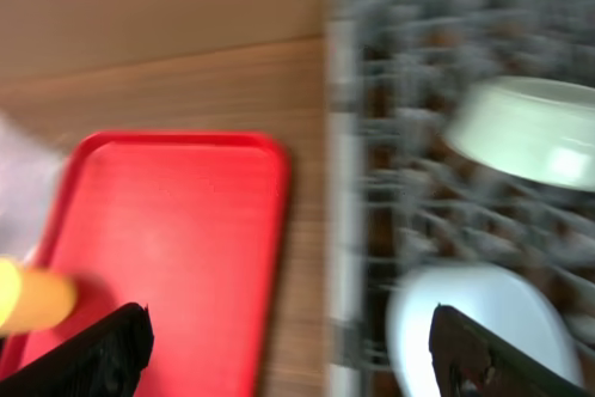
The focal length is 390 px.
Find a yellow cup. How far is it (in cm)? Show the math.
Pixel: (17, 299)
Edge pixels: (9, 259), (21, 331)
Size in the image = √((21 − 9)² + (331 − 259)²) = 73 px
Real size ≈ 7.4 cm
Distance from the camera = focal length × real size ÷ size in the image = 390 × 7.4 ÷ 73 = 39.5 cm
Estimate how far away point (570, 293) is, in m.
0.307
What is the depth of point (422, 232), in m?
0.351
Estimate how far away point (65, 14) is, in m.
0.473
